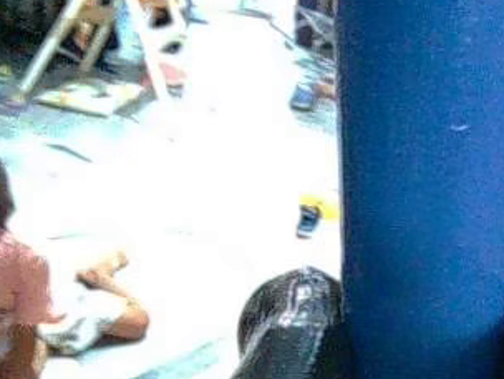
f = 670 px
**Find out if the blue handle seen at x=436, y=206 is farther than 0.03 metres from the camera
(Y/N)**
Y

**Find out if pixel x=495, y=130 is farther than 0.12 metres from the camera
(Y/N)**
N

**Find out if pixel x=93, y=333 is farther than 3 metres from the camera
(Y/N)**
N

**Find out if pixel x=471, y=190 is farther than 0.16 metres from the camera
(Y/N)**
N

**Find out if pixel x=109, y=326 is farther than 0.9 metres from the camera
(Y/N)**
Y

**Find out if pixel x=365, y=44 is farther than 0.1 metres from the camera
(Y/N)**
N

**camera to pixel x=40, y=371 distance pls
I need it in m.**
1.168 metres

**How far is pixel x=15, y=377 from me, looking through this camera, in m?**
1.131 metres

